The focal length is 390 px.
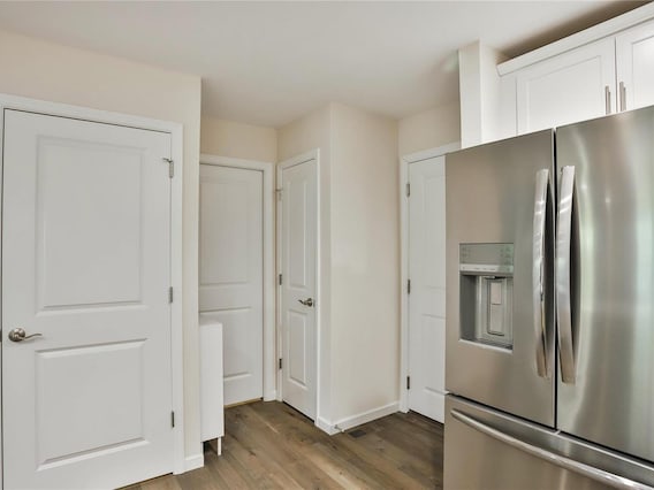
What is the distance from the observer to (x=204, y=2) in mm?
1727

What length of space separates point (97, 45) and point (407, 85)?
6.11ft

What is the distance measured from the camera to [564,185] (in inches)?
54.0

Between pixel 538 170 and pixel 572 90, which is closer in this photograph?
pixel 538 170

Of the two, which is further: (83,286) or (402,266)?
(402,266)

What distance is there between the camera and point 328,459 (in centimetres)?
254

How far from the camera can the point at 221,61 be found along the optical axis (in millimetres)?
2279

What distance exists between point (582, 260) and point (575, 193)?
0.23 m

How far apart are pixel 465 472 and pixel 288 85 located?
238 centimetres

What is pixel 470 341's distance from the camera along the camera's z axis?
1706mm

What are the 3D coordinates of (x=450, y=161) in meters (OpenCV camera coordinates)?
(0.55, -0.37, 1.78)

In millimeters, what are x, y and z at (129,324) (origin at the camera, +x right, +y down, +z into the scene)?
(-1137, 460, 2220)

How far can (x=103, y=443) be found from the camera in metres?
2.13

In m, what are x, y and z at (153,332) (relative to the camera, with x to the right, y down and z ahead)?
(-1.03, 0.52, 2.29)

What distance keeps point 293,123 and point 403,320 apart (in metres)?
1.92

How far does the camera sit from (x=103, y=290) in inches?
84.3

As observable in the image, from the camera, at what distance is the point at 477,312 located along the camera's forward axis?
173cm

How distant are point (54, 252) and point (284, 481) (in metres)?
1.82

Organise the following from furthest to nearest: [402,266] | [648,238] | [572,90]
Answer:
[402,266] > [572,90] > [648,238]

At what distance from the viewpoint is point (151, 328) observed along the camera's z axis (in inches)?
89.9

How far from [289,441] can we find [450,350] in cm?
160

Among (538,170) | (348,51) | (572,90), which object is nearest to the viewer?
(538,170)
